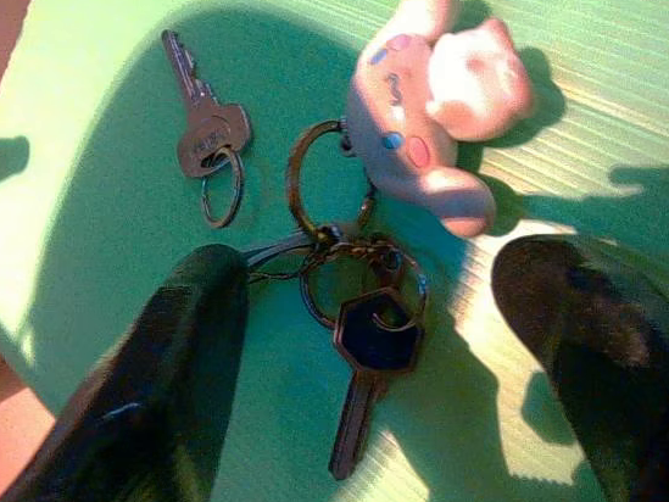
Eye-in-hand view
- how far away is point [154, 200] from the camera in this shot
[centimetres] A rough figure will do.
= 16
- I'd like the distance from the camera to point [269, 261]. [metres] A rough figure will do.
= 0.13
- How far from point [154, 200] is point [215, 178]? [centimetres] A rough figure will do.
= 3
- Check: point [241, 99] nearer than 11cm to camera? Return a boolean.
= False
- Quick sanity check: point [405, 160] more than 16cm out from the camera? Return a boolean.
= False
